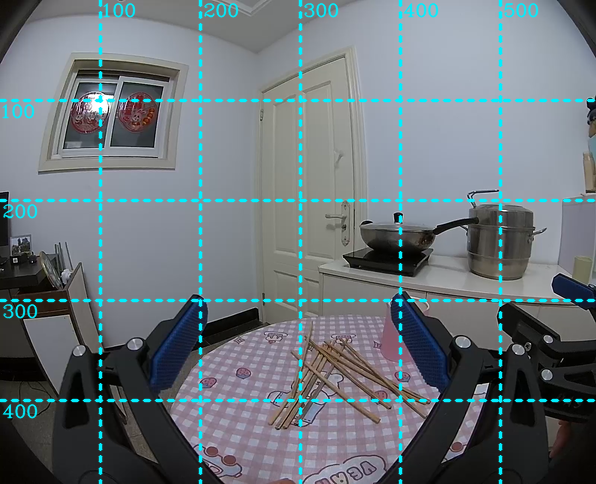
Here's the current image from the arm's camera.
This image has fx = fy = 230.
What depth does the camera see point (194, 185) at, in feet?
Roughly 4.9 ft

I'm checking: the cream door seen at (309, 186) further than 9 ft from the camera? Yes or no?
No

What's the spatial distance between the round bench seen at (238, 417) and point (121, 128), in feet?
Roughly 5.6 ft

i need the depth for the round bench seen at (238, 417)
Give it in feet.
Roughly 0.8 ft

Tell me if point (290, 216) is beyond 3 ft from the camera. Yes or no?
Yes

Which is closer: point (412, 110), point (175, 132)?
Point (412, 110)

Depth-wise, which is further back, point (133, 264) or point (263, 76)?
Point (263, 76)

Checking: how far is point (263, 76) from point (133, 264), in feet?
Roughly 6.0 ft

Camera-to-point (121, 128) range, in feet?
Roughly 3.6 ft

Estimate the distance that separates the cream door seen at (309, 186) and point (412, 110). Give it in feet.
Roughly 2.6 ft

